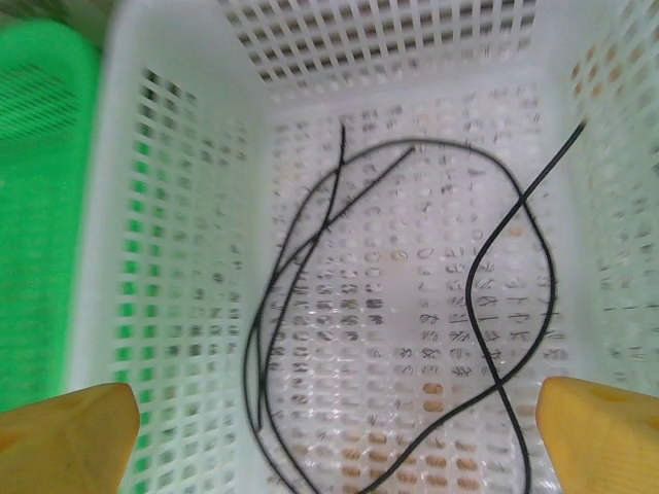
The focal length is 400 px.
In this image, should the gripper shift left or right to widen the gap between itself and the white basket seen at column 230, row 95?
right
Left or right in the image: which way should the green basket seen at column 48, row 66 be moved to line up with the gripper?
right
